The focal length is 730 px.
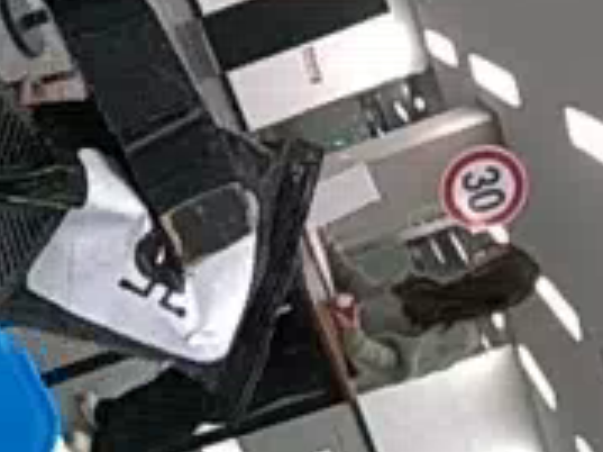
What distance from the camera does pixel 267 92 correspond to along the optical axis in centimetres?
843.9

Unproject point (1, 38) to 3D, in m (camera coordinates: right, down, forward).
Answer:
(-1.243, -0.778, 2.954)

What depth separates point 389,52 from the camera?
26.943 ft

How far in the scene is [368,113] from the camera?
27.286 feet

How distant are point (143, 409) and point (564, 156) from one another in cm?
396.1

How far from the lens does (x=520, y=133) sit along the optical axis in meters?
5.99

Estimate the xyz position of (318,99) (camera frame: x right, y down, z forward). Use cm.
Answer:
(19.2, -147.0, 842.2)

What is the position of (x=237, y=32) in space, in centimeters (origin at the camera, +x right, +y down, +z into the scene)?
(-73.0, -221.4, 821.6)

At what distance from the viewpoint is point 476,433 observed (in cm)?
928.1

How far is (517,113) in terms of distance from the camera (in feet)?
19.20

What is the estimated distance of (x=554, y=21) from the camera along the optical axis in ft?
14.71

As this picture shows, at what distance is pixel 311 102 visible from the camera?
8434 millimetres

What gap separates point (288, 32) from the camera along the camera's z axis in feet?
26.87
